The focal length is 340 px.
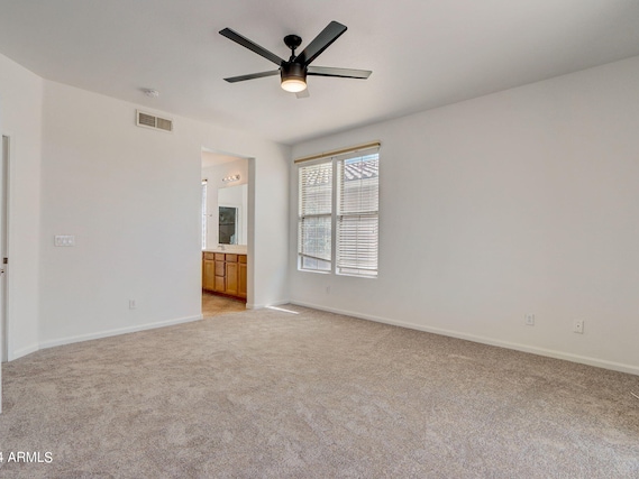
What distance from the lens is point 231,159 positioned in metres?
7.00

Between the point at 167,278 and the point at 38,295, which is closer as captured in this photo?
the point at 38,295

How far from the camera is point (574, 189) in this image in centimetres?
319

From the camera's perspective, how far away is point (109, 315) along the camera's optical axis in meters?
4.05

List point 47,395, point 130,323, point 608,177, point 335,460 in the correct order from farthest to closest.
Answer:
1. point 130,323
2. point 608,177
3. point 47,395
4. point 335,460

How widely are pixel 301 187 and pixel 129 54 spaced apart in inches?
125

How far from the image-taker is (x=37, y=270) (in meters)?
3.57

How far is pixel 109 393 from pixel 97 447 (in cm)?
72

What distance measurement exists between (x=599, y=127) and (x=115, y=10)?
4074 millimetres

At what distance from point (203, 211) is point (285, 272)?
284 cm

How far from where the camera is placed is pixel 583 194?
124 inches

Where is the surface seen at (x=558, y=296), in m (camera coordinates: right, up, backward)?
(2.35, -0.56, -3.29)

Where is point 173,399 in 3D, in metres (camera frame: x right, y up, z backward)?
(-1.03, -1.14, -2.47)

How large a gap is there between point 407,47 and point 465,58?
0.58 meters

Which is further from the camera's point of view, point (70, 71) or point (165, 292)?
point (165, 292)

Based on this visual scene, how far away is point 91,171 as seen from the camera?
391 cm

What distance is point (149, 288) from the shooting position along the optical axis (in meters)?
4.39

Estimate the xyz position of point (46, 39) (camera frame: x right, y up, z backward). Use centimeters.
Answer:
(-219, 161, -284)

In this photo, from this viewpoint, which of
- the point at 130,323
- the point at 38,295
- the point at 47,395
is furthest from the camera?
the point at 130,323

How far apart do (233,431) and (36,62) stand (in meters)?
3.63

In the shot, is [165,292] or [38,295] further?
[165,292]

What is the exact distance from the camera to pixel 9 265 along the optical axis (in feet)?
10.7

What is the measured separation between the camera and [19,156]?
10.9 feet
